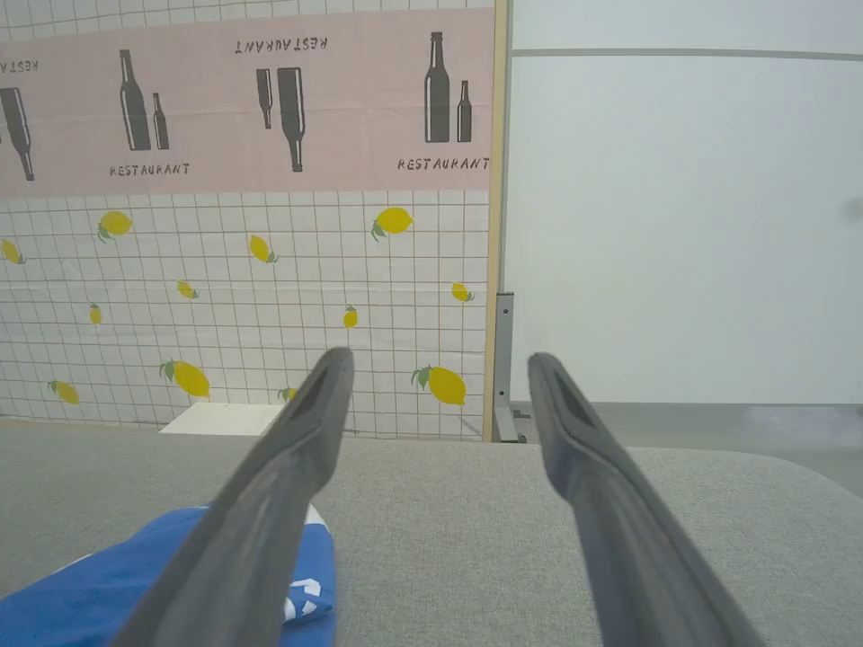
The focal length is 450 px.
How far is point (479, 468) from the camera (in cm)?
42.1
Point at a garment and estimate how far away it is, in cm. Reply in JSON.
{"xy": [70, 609], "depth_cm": 20.1}
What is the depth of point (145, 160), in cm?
87.8
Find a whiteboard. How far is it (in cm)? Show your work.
Location: (753, 203)
Opposite edges: (749, 401), (754, 58)
Size in the image = √((754 − 749)² + (401 − 58)²) = 343 px
Real size ≈ 76.8 cm
Distance from the camera = focal length × real size / size in the image = 450 × 76.8 / 343 = 100.8 cm
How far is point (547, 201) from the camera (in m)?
0.989
